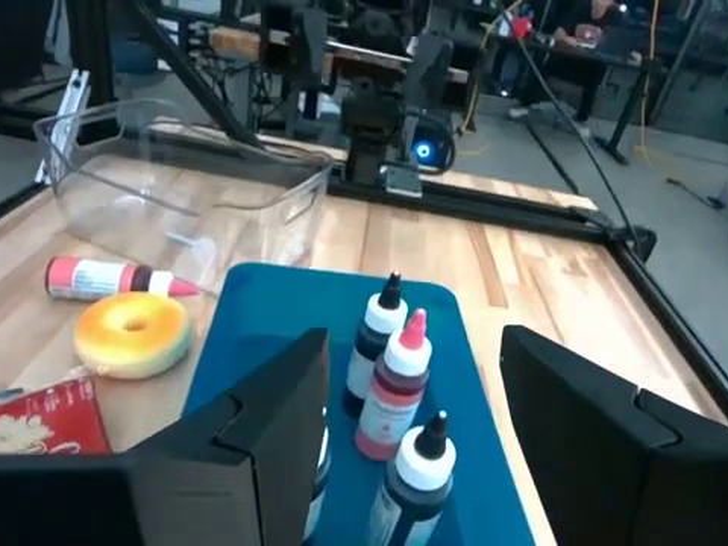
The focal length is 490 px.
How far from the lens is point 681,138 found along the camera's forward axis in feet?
15.136

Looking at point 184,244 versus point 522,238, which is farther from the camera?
point 522,238

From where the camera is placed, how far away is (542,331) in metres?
0.504

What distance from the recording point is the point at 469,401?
1.091 ft

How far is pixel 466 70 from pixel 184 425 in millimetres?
411

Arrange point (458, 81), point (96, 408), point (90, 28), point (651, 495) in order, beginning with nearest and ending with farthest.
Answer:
point (651, 495), point (96, 408), point (458, 81), point (90, 28)

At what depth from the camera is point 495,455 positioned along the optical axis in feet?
0.934

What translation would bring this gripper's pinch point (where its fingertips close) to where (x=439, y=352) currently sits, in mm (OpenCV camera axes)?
(49, 49, 304)

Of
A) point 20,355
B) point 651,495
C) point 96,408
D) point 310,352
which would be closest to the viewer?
point 651,495

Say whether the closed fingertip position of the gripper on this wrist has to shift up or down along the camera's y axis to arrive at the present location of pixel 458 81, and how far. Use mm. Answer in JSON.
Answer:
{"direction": "up", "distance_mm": 182}

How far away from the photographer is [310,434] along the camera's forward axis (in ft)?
0.274

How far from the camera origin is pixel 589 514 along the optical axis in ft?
0.236

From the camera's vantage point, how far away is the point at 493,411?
0.398 metres

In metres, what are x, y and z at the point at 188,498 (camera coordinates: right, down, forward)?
(-0.015, 0.019, 0.042)

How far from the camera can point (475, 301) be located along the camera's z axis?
53.0 centimetres

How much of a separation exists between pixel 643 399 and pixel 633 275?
0.640m

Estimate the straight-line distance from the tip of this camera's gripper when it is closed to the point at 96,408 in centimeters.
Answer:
29.3

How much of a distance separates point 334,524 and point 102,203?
0.353 metres

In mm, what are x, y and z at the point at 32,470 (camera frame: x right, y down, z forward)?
(-23, 14, 34)

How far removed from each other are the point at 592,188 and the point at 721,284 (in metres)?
1.080

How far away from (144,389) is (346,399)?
0.147m

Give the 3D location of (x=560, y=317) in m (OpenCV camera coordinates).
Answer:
(0.216, 0.049, 0.531)

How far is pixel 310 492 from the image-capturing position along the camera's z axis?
0.283 ft

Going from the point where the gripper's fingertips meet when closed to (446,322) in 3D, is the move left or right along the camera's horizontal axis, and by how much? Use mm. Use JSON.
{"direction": "right", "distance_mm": 55}

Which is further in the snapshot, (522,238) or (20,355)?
(522,238)

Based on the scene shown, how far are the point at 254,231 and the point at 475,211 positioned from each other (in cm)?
37.5
